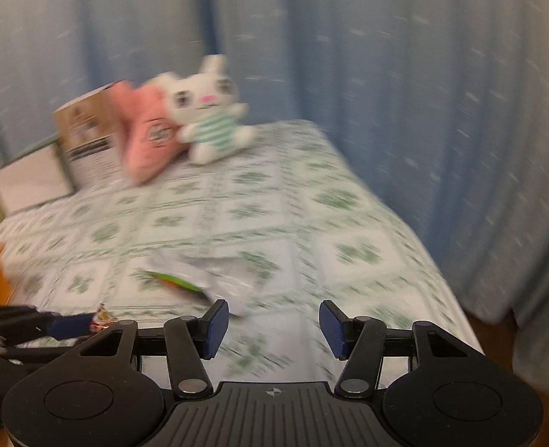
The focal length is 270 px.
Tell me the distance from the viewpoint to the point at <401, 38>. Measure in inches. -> Approximately 19.3 inches.
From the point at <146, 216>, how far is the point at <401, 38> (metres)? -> Approximately 0.649 metres.
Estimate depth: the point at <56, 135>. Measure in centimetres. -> Approximately 45.6 centimetres.
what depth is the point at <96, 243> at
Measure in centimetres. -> Approximately 31.2 centimetres.
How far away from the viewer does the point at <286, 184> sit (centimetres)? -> Approximately 36.3 centimetres.
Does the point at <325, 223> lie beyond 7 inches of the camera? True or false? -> True.
